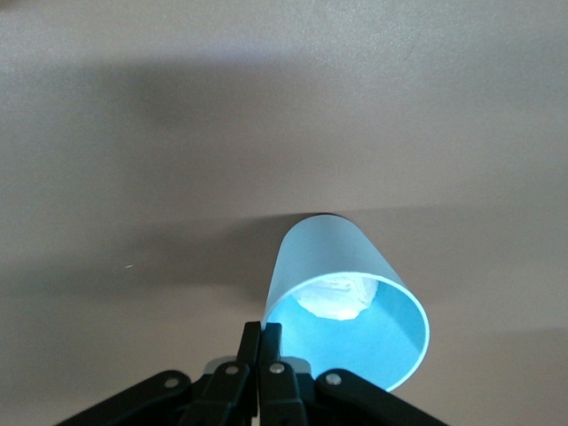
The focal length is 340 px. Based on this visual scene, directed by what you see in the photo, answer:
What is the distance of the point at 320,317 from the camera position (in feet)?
0.683

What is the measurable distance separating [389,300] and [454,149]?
0.309ft

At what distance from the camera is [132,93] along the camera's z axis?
0.181 meters

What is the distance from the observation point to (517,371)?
0.897ft

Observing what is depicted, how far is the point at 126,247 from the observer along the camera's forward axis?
0.220 meters

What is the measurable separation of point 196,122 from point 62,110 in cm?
7.2

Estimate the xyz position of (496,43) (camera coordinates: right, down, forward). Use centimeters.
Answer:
(10.8, -8.7, 17.4)

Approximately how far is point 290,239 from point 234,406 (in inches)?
4.52

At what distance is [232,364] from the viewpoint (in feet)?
0.389

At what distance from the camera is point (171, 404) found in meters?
0.103

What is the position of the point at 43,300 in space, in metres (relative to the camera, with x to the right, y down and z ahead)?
(-0.169, 0.060, 0.237)

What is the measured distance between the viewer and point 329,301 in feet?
0.673

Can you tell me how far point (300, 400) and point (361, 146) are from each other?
0.141m

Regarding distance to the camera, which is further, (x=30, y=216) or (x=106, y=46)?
(x=30, y=216)

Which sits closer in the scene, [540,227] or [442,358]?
[540,227]

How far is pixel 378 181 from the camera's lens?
0.671ft

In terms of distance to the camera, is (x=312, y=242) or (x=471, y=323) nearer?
(x=312, y=242)

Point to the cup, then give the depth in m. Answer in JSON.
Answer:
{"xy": [342, 284], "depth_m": 0.202}
